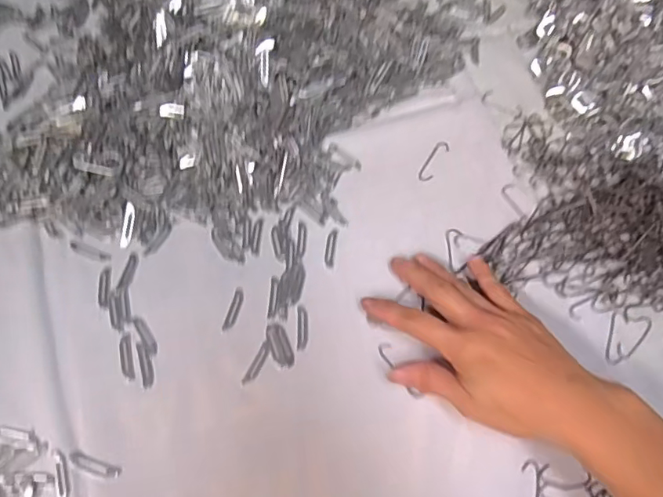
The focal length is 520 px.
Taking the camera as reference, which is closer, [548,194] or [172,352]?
[172,352]

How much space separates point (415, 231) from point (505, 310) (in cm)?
10.0

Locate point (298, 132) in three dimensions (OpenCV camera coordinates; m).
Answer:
(-0.027, -0.097, 0.431)

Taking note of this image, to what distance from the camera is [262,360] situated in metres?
0.37

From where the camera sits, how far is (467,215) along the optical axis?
0.42 m

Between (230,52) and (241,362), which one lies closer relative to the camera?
(241,362)

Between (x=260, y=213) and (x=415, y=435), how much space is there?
20.4 cm

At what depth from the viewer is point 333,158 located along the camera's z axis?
1.435 ft

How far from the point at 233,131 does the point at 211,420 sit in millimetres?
224

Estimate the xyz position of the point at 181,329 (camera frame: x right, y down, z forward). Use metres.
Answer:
(-0.110, 0.059, 0.378)

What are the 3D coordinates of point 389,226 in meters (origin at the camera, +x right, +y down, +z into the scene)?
(0.047, -0.017, 0.417)

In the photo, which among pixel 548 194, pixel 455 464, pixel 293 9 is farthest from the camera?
pixel 293 9

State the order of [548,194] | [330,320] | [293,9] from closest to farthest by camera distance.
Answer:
[330,320] < [548,194] < [293,9]

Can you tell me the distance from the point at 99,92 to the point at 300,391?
30.1 centimetres

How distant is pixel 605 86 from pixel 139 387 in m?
0.45

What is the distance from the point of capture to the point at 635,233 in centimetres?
40.1

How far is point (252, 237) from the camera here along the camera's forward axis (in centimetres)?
41.0

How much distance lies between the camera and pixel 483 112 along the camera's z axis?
0.46 meters

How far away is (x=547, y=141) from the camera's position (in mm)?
450

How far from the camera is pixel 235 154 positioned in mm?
418

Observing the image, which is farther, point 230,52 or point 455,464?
point 230,52

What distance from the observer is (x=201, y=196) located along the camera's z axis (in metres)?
0.41

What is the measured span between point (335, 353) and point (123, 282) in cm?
16.9
